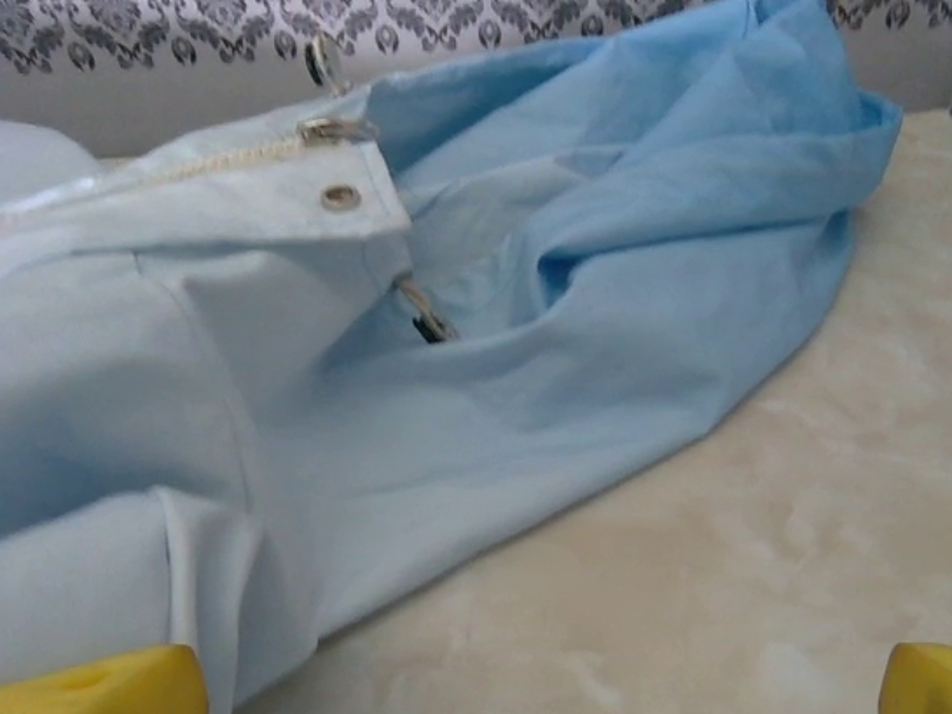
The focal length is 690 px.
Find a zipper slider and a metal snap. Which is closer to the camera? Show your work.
Zipper slider: at (324, 130), depth ≈ 22.2 cm
Metal snap: at (339, 196), depth ≈ 19.4 cm
Depths: 19.4 < 22.2
Closer to the camera: metal snap
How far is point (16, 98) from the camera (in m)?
0.412
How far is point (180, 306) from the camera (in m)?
0.156
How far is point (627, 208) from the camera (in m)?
0.229
